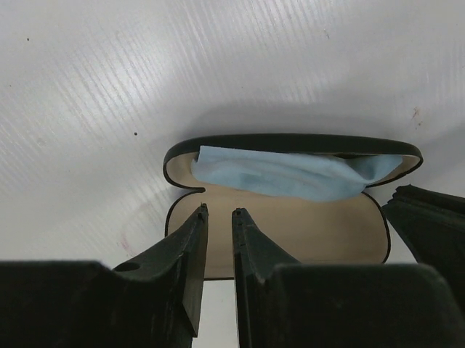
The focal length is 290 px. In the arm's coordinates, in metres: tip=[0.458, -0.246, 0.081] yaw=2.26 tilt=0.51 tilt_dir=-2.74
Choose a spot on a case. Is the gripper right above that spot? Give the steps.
Case: pixel (346, 231)
Spot straight below the gripper: (215, 186)
Gap right in the picture ≈ 0.094 m
Gap up in the picture ≈ -0.041 m
Picture right, in the arm's axes = (cos(yaw), sin(yaw)) = (cos(2.26), sin(2.26)) = (-0.636, 0.772)
Picture up, in the arm's axes = (-sin(yaw), cos(yaw)) = (-0.772, -0.636)
Move = gap right × picture right + gap up × picture up = 0.094 × (-0.636, 0.772) + (-0.041) × (-0.772, -0.636) = (-0.028, 0.099) m
Goal = tip + move = (0.458, -0.246) + (-0.028, 0.099) = (0.430, -0.147) m
Distance to move = √((-0.028)² + 0.099²) = 0.103 m
Lined up (within 0.02 m)? 0.103 ≥ 0.02, so no
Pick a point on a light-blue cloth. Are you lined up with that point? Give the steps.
Light-blue cloth: pixel (315, 177)
Spot straight below the gripper: (215, 186)
Gap right in the picture ≈ 0.063 m
Gap up in the picture ≈ 0.005 m
Picture right, in the arm's axes = (cos(yaw), sin(yaw)) = (cos(2.26), sin(2.26)) = (-0.636, 0.772)
Picture up, in the arm's axes = (-sin(yaw), cos(yaw)) = (-0.772, -0.636)
Move = gap right × picture right + gap up × picture up = 0.063 × (-0.636, 0.772) + 0.005 × (-0.772, -0.636) = (-0.044, 0.045) m
Goal = tip + move = (0.458, -0.246) + (-0.044, 0.045) = (0.414, -0.201) m
Distance to move = √((-0.044)² + 0.045²) = 0.063 m
Lined up (within 0.02 m)? 0.063 ≥ 0.02, so no
